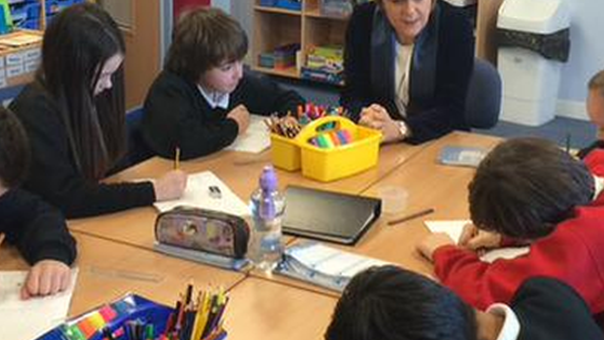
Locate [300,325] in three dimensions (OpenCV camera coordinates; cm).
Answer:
(0, 27, 153)

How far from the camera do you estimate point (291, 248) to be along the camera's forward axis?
5.88 ft

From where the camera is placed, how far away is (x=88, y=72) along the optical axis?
6.68ft

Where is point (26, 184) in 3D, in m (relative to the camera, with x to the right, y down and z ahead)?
(-0.64, 0.03, 2.03)

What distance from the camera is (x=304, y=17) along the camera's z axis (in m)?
5.57

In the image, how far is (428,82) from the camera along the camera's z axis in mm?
2743

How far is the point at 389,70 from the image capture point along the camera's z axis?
2.78 m

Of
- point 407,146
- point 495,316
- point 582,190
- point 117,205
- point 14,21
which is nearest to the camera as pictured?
point 495,316

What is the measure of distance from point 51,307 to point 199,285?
0.27 metres

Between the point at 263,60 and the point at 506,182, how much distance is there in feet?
14.8

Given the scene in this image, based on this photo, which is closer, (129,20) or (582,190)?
(582,190)

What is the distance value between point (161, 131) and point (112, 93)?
29 centimetres

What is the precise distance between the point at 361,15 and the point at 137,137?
82cm

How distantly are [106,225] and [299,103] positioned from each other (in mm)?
1044

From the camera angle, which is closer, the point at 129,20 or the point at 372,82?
the point at 372,82

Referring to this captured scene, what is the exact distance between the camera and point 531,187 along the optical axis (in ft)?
4.97

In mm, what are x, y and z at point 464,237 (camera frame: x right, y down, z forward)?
(342, 142, 1839)

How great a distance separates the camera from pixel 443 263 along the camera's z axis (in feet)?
5.61

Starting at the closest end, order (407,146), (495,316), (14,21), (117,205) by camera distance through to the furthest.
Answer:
(495,316)
(117,205)
(407,146)
(14,21)

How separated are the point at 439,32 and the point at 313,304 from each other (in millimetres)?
1359

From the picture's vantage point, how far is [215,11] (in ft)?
8.33

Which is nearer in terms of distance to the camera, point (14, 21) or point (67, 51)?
point (67, 51)

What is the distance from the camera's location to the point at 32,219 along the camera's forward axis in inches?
70.9
